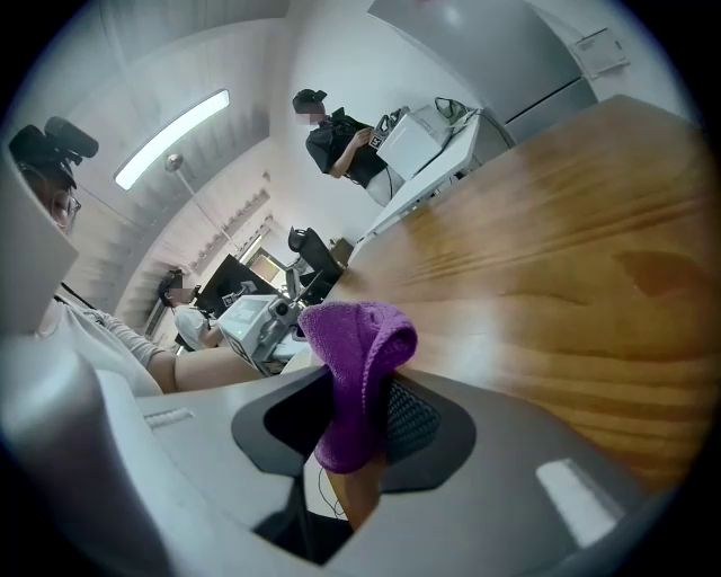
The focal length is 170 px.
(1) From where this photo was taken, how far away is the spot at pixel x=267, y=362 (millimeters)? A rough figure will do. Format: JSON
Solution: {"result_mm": 185}
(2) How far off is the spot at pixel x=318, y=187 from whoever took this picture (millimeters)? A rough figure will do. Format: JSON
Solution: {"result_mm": 2609}
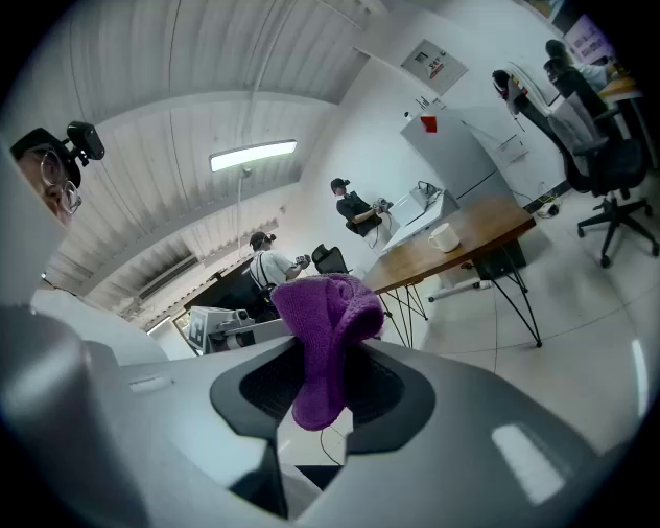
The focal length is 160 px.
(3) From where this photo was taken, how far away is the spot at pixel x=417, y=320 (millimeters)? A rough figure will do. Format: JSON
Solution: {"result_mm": 1468}
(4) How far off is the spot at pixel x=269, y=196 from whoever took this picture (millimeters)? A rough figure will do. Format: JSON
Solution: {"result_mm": 3407}
